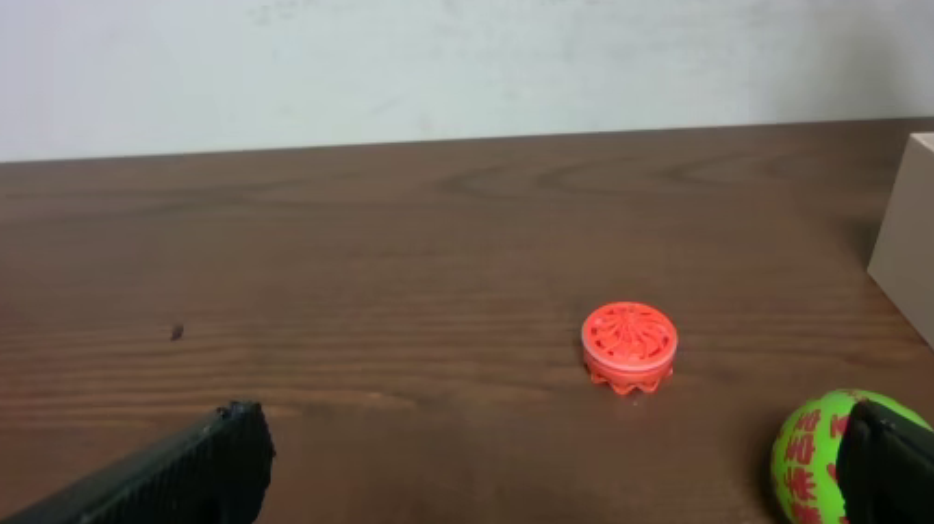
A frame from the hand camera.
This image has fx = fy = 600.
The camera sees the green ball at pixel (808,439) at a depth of 9.1in.
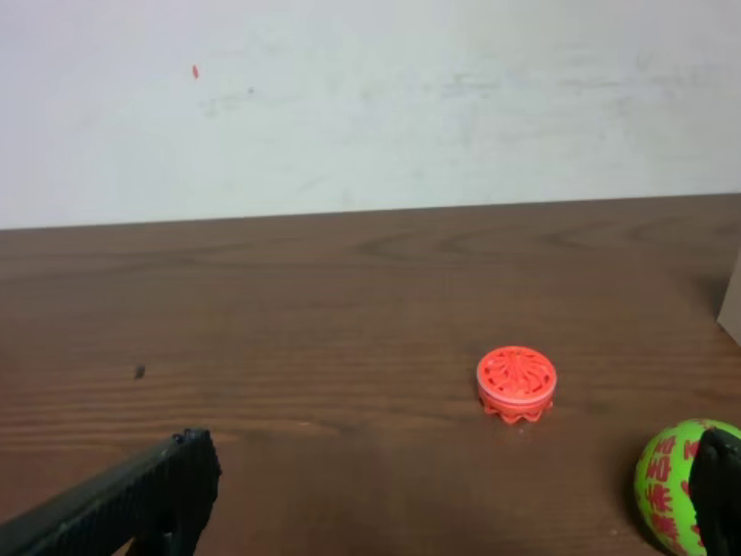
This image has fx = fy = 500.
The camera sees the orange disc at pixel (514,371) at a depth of 13.1in.
